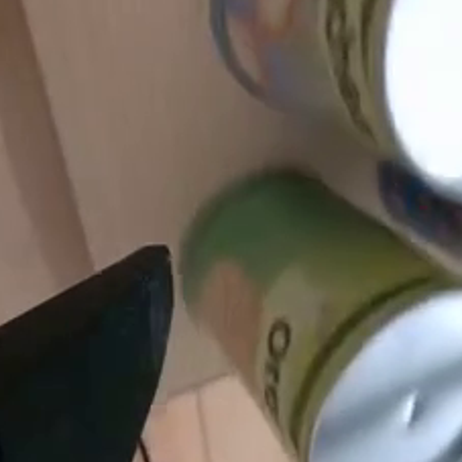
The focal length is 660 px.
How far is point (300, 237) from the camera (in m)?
0.203
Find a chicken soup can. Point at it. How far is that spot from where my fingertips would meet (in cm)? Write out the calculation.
Where the fingertips would meet: pixel (389, 269), depth ≈ 10.9 cm
Chicken soup can: pixel (381, 355), depth ≈ 16.3 cm
Ahead = object depth - fingertip depth = 16.3 - 10.9 = 5.4 cm
Right of the fingertips ≈ 0.3 cm
Down from the fingertips ≈ 3.0 cm
Straight-line distance = √(ahead² + right² + down²) = √(5.4² + 0.3² + 3.0²) = 6.2 cm
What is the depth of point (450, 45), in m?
0.150
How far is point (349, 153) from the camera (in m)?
0.260
